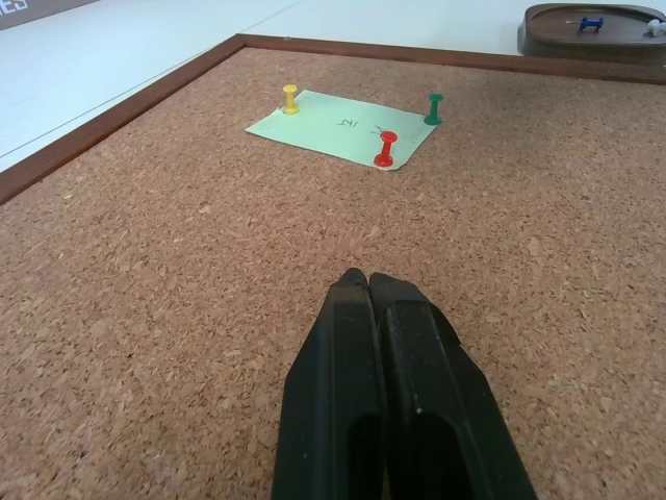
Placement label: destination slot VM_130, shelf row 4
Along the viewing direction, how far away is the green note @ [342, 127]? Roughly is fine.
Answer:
186 mm
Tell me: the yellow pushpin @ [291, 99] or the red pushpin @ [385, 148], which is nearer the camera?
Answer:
the red pushpin
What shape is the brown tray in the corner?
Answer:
The visible part of the tray looks like a rectangle with rounded corners.
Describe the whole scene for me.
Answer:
A cork board with a wooden frame lies on a white surface, with a pale green piece of paper and a few colourful pushpins on it. A brown tray holding more pins is at the top right, and the dark gripper reaches in from the bottom.
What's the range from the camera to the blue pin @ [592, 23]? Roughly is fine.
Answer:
271 mm
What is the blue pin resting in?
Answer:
The blue pin is in the dark brown tray at the top right.
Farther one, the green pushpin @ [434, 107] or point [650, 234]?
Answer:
the green pushpin @ [434, 107]
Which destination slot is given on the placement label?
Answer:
The destination slot is VM_130.
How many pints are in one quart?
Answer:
Two pints
